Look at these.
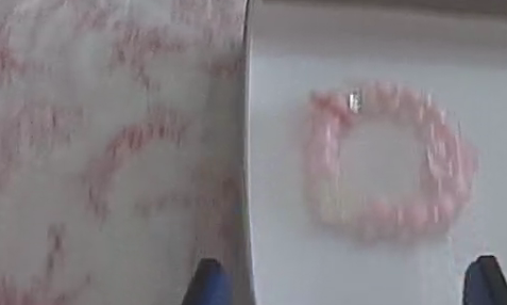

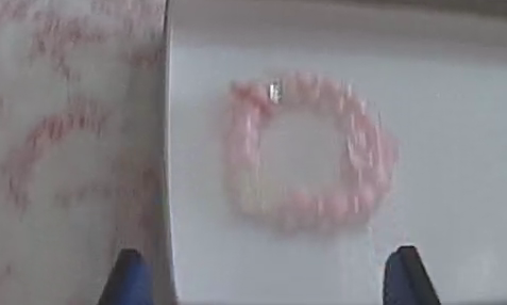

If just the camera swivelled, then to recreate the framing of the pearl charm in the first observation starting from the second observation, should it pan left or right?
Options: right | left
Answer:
left
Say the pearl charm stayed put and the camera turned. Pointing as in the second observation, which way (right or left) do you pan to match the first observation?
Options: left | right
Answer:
left
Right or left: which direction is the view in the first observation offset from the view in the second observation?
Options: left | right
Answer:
left
